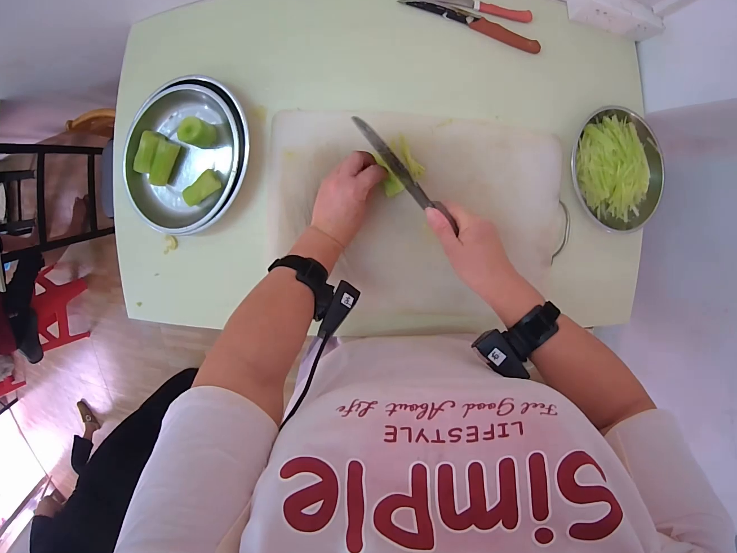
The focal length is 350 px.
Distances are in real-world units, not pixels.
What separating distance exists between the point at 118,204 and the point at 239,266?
0.965 ft

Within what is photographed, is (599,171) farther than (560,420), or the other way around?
(599,171)

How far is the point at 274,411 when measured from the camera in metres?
0.276

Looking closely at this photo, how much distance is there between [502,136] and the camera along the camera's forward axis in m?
0.446

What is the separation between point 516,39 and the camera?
15.97 inches

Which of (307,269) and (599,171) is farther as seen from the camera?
(599,171)

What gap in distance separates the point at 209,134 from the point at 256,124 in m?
0.075

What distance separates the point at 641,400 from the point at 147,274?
748 mm

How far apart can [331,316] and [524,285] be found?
220 mm

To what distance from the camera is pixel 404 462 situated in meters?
0.199

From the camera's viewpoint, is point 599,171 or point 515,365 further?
point 599,171

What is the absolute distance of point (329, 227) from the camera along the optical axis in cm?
42.9

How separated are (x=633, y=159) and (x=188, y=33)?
77.0cm

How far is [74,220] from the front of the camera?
3.734 ft

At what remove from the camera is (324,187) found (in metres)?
0.421

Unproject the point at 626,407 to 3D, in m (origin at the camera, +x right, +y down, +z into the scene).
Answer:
(0.246, 0.136, 0.249)

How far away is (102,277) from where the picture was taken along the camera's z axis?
48.83 inches

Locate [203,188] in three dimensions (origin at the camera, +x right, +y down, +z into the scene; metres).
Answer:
(-0.255, -0.129, 0.474)

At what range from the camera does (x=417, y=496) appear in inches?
7.16

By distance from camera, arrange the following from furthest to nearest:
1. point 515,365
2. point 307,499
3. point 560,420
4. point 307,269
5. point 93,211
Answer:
1. point 93,211
2. point 307,269
3. point 515,365
4. point 560,420
5. point 307,499

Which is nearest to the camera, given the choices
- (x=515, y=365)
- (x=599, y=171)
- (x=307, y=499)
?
(x=307, y=499)

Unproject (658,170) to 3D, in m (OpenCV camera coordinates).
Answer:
(0.499, -0.173, 0.419)

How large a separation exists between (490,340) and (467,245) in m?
0.106
